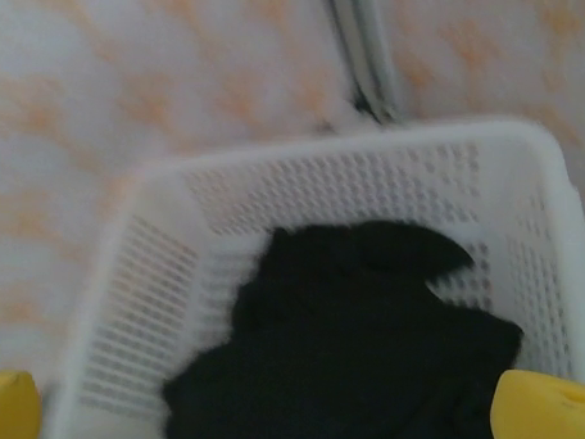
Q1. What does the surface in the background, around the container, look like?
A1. Pale with blotchy orange patches

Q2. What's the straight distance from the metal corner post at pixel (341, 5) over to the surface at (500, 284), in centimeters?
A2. 27.6 centimetres.

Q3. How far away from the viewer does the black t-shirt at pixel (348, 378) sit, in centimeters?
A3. 31.1 centimetres.

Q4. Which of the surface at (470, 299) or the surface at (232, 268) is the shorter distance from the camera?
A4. The surface at (470, 299).

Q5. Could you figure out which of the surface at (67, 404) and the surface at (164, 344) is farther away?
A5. The surface at (164, 344).

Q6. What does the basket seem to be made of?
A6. It seems to be made of plastic.

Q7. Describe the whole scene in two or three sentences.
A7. A white basket with slotted sides holds a crumpled piece of black fabric. Behind it is a pale surface with orange patches and a greyish bar near the top. Yellow gripper tips show at the lower left and lower right edges, and the picture is rather blurry.

